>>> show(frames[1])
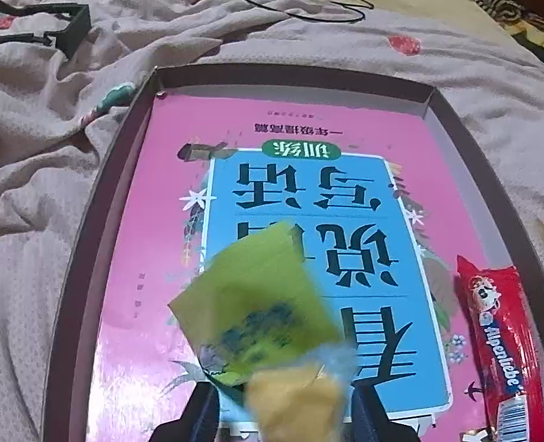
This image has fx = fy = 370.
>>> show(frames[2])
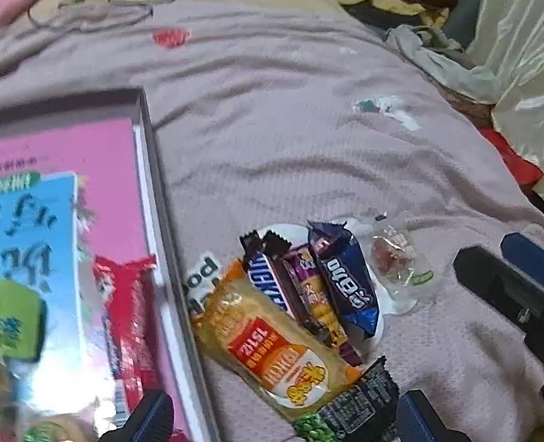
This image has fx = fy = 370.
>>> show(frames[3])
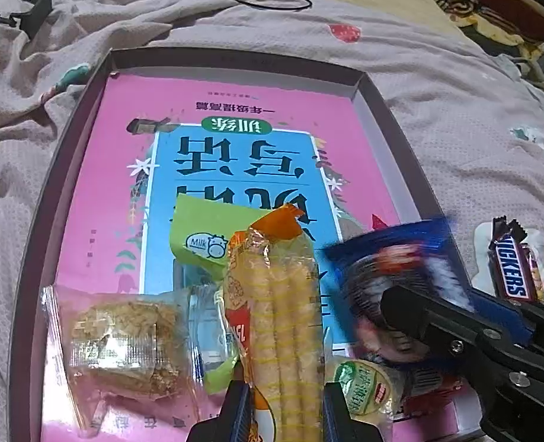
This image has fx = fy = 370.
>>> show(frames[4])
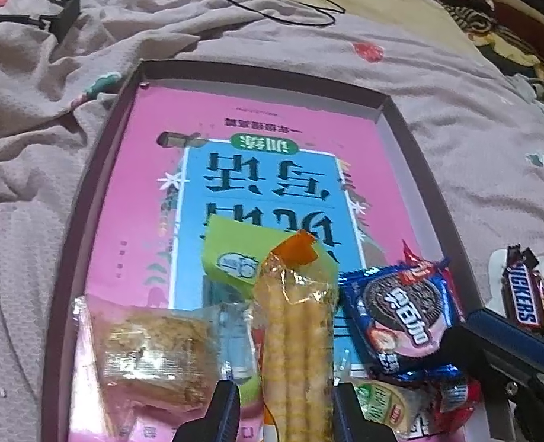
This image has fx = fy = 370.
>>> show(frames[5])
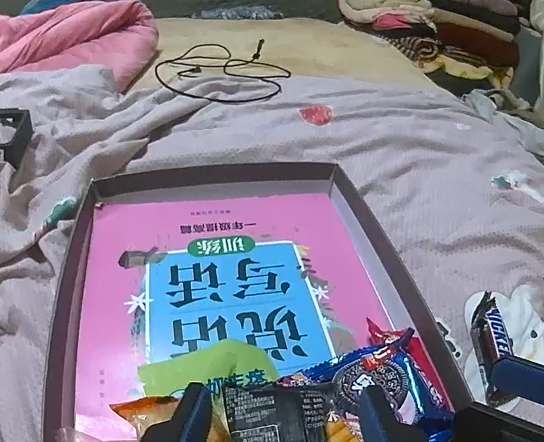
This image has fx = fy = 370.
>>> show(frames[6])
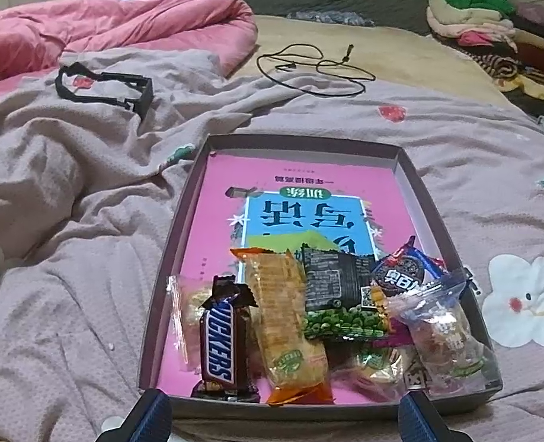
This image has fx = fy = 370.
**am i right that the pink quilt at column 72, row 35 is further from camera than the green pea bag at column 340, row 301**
Yes

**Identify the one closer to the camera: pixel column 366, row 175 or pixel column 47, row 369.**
Going with pixel column 47, row 369.

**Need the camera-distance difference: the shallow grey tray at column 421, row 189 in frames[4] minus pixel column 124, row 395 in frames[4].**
Something like 134 millimetres.

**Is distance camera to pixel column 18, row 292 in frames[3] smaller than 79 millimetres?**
No

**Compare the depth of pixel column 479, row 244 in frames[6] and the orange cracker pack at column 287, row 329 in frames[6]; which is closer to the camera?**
It's the orange cracker pack at column 287, row 329 in frames[6].

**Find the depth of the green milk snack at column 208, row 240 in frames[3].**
165 millimetres from the camera.

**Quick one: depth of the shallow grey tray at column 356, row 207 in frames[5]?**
301 millimetres.

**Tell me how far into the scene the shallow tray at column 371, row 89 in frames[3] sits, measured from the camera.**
298 millimetres or so.

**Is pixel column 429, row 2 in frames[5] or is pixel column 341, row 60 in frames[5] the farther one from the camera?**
It would be pixel column 429, row 2 in frames[5].

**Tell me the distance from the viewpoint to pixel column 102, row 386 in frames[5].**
Roughly 180 millimetres.

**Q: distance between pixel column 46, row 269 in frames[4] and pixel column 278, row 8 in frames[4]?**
The distance is about 521 millimetres.

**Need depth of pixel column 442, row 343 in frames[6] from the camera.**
I'd say 186 millimetres.

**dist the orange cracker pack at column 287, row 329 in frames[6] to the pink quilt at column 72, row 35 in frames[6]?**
Around 887 millimetres.

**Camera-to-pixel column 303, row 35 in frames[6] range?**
Estimated at 1257 millimetres.

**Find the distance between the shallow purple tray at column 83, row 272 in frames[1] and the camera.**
147 millimetres or so.

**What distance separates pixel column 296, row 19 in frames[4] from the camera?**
It's 508 millimetres away.

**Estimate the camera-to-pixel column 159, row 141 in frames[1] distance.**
Around 232 millimetres.

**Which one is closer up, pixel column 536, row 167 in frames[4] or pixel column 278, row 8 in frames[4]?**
Closer: pixel column 536, row 167 in frames[4]

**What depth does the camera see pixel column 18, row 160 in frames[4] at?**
The camera is 220 millimetres from pixel column 18, row 160 in frames[4].

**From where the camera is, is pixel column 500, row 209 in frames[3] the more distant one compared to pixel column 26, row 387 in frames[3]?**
Yes

